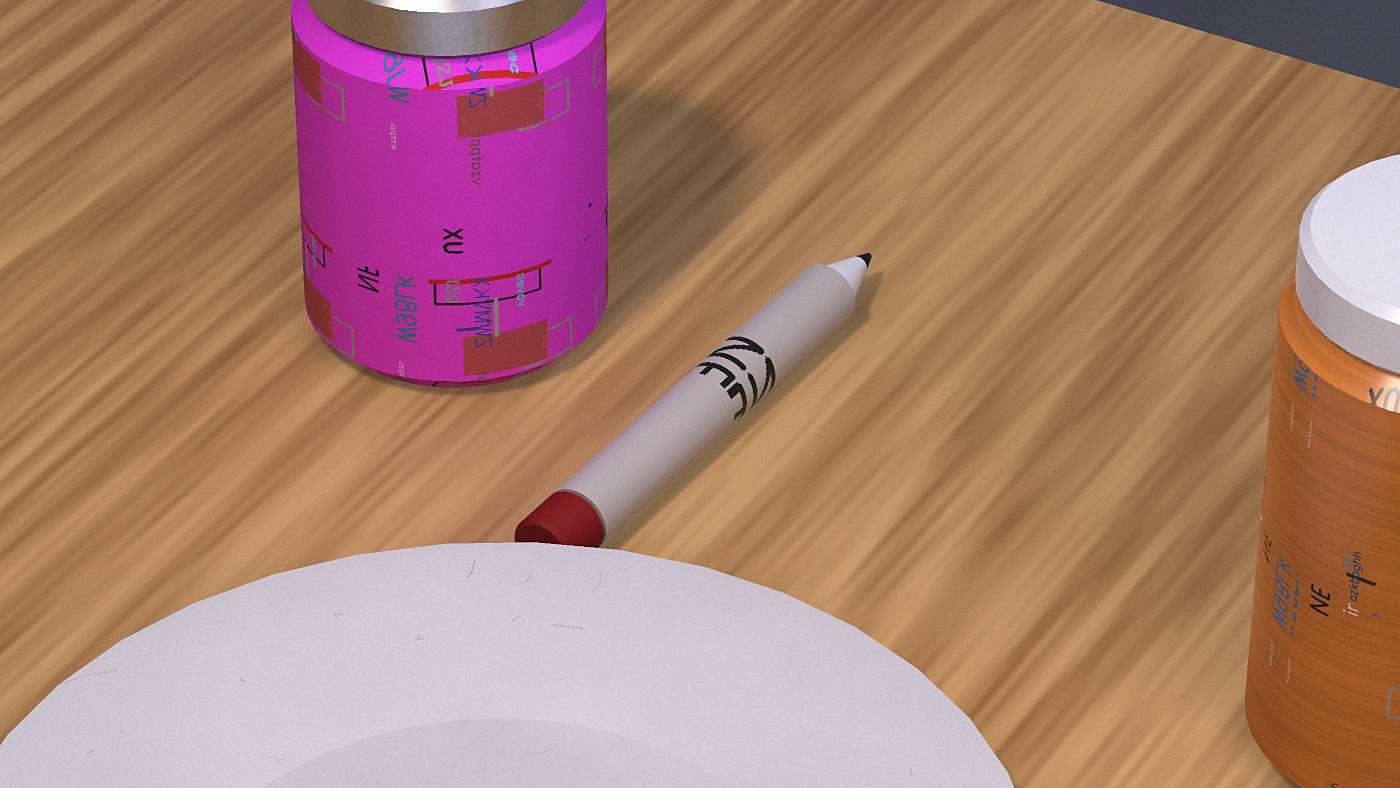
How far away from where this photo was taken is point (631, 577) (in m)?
1.084

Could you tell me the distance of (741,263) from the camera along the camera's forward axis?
3.959 ft

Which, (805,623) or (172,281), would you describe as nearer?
(805,623)

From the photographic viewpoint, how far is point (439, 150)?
112.1 centimetres

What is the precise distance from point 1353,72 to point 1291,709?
184.8 centimetres

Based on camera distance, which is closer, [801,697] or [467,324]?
[801,697]

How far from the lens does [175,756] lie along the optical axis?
1.042 meters

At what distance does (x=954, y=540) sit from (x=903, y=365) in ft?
0.220

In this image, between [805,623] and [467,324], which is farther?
[467,324]

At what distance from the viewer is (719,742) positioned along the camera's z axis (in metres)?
1.052

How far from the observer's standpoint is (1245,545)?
111.8 centimetres

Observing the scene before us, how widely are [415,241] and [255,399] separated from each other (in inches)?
2.26

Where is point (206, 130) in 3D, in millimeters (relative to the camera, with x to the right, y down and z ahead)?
(-121, -64, 1253)

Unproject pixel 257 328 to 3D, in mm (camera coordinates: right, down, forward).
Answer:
(-102, -15, 1184)

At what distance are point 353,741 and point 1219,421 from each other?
223 millimetres

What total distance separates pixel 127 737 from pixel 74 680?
0.019m

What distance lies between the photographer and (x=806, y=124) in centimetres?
125.7

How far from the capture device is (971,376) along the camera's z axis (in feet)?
3.837

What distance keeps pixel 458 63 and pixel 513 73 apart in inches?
0.48

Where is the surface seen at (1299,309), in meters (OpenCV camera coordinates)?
(0.117, -0.016, 1.000)

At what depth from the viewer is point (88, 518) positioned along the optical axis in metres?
1.124
